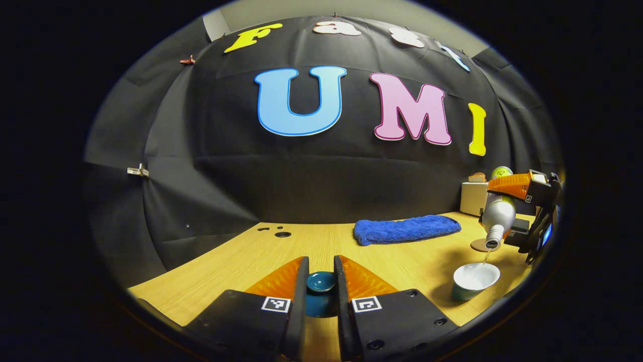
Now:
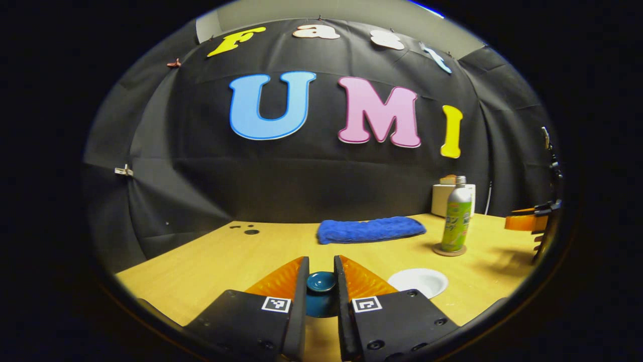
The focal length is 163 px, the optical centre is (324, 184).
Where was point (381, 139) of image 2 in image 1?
[415, 136]
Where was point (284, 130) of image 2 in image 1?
[319, 126]
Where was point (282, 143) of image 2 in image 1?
[316, 139]
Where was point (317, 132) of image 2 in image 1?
[352, 128]
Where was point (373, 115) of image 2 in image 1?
[407, 112]
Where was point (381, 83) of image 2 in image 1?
[410, 80]
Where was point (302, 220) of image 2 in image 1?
[334, 221]
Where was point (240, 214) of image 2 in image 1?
[268, 215]
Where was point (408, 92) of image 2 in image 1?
[436, 90]
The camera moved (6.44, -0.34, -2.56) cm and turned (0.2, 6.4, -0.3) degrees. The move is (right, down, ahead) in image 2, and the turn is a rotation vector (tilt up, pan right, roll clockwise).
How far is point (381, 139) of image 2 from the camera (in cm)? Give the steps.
Same point in image 1: (415, 136)
Lens distortion: too large to triangulate
Depth by eye ≈ 60.2 cm
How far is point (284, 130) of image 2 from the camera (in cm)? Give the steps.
Same point in image 1: (319, 126)
Lens distortion: too large to triangulate
Depth by eye ≈ 53.8 cm
